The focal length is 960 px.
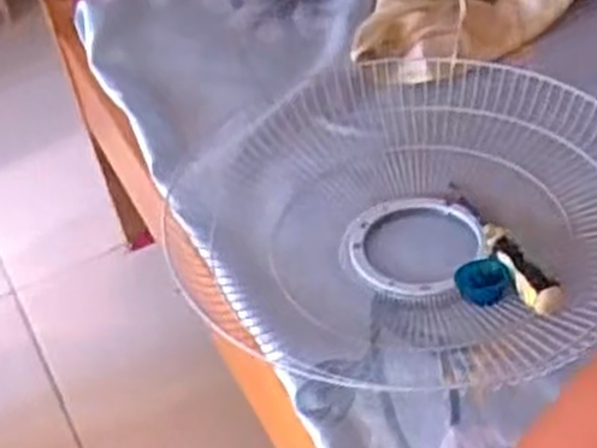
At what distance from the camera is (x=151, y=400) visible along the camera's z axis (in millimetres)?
1240

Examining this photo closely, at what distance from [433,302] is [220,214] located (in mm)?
224

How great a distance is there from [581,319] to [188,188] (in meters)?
0.39

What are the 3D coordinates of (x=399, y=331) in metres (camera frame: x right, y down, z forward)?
(0.082, 0.087, 0.772)

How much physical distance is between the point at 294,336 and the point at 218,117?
0.31 meters

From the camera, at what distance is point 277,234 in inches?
34.57

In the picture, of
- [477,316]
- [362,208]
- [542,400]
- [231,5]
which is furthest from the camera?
[231,5]

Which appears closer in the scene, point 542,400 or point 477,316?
point 542,400

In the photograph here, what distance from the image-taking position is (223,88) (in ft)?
3.45

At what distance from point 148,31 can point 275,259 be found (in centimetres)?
43.9

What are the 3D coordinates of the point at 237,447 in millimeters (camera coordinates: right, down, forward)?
(-73, 279, 1216)

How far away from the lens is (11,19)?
2063mm

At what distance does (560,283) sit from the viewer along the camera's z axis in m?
0.77

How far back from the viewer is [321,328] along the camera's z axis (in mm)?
781

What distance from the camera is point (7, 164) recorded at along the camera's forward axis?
1.70 metres

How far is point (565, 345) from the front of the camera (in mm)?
717

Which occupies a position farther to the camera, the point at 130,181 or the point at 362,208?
the point at 130,181

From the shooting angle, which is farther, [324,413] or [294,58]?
[294,58]

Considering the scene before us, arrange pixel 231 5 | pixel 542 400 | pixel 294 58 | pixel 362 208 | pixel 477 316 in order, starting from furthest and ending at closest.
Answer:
pixel 231 5 > pixel 294 58 > pixel 362 208 > pixel 477 316 > pixel 542 400

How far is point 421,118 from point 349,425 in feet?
1.14

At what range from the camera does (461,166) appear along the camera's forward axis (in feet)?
2.98

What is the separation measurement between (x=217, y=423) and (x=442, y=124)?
1.701 feet

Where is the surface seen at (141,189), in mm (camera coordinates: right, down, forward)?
(-178, -39, 1136)
